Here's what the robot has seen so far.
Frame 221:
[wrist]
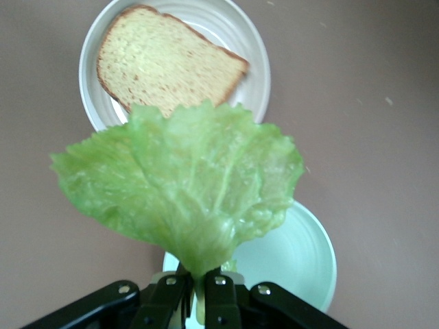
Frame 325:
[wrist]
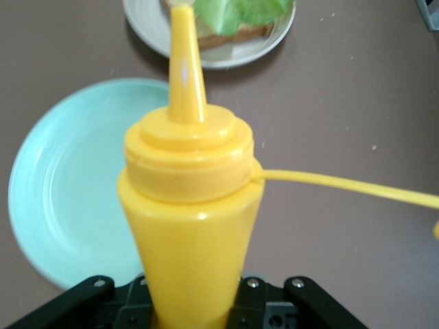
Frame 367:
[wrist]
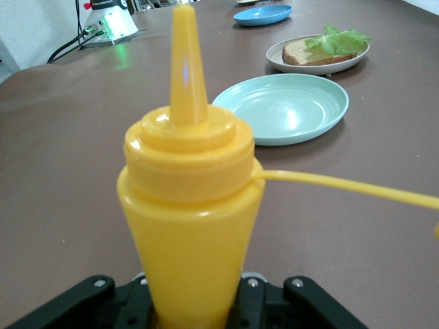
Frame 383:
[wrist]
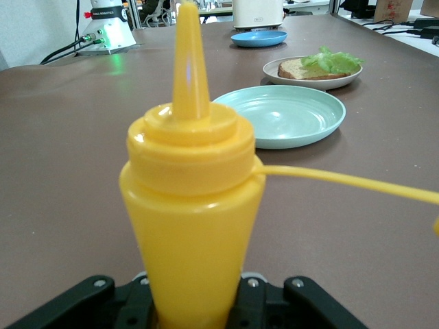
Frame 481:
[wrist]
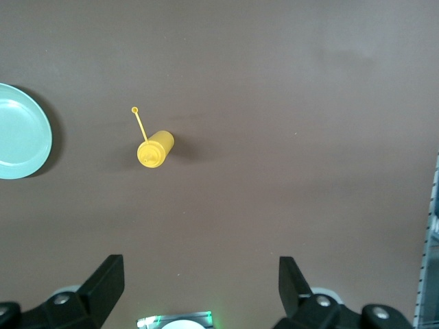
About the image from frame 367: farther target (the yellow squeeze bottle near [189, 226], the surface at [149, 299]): The surface at [149, 299].
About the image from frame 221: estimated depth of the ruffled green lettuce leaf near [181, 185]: 12cm.
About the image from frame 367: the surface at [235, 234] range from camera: 7cm.
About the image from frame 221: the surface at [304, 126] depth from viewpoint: 32cm.
